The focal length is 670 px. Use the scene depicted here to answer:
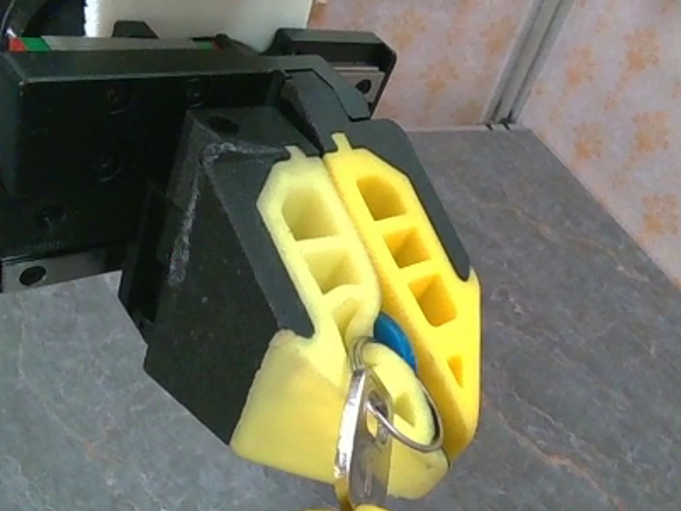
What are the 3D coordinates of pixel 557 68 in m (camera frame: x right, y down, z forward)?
(0.286, -0.245, 0.887)

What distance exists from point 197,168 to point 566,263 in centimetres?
64.8

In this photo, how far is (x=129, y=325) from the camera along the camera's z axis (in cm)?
51.9

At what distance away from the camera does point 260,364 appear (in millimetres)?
114

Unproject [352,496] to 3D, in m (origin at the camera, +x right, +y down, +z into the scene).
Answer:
(0.002, 0.033, 0.090)

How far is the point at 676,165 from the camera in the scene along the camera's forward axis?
2.409 feet

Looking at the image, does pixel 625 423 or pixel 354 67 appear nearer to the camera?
pixel 354 67

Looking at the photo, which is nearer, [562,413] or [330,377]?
[330,377]

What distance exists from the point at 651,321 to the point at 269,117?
63.4cm

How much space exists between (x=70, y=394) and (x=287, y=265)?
40.5 centimetres

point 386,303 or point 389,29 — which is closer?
point 386,303

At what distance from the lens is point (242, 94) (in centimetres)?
13.8

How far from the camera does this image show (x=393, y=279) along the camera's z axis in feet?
0.42

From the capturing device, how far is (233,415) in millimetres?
124

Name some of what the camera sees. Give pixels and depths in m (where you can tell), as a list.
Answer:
- key (355,447): 0.095 m
- keyring (418,425)

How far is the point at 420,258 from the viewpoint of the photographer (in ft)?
0.46

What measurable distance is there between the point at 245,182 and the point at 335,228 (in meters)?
0.02

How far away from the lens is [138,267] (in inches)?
6.00
